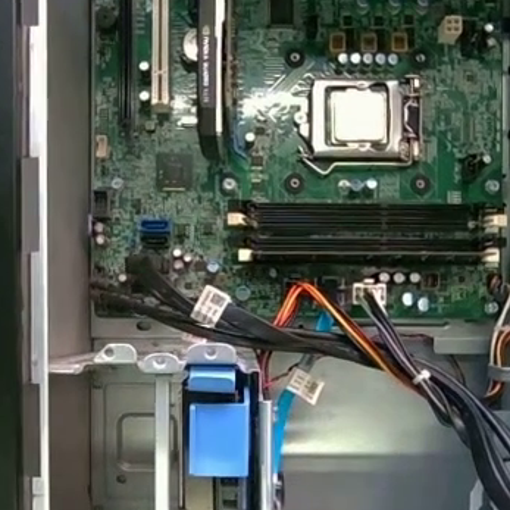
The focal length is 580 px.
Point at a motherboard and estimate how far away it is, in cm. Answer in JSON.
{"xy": [303, 130], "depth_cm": 34.5}
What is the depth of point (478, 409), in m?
0.281
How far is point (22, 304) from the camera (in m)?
0.191
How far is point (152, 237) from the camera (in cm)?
34.1
